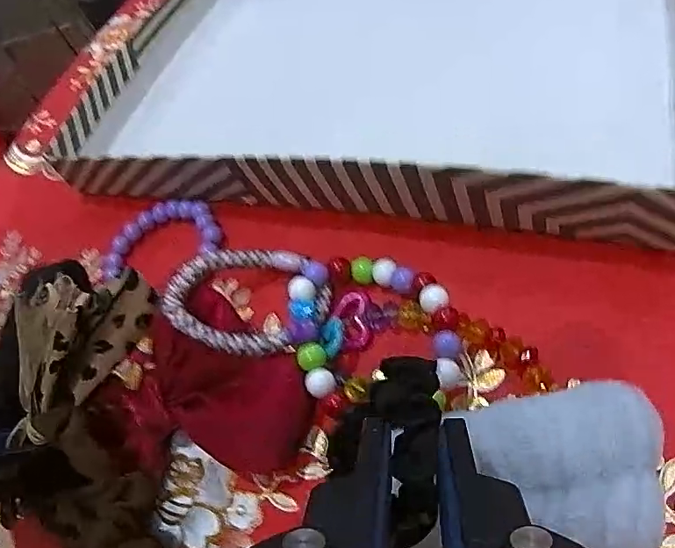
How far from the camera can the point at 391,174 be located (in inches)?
7.47

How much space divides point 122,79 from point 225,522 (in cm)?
28.0

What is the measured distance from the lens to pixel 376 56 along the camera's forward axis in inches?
10.82

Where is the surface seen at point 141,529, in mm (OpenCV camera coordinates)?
(-78, 96, 182)

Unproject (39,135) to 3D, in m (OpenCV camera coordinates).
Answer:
(-0.236, -0.109, 0.371)

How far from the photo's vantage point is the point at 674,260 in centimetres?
16.9

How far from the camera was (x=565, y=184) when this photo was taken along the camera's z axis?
161mm

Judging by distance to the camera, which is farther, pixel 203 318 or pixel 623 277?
pixel 203 318

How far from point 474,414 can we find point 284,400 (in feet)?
0.23

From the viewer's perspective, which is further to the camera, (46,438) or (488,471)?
(46,438)

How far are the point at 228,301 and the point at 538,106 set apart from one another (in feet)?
0.51

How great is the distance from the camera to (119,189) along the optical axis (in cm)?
27.9

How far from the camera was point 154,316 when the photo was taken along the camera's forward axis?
199 mm

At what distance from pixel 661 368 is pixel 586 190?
6.4 cm

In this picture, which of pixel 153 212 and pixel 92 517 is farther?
pixel 153 212

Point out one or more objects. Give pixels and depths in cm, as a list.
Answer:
- fluffy white roll (571, 465): 11.4 cm
- ruffled black scrunchie (408, 405): 13.5 cm
- striped shallow cardboard tray (571, 212): 17.3 cm

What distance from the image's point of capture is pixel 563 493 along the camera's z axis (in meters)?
0.11

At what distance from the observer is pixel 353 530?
3.21 inches
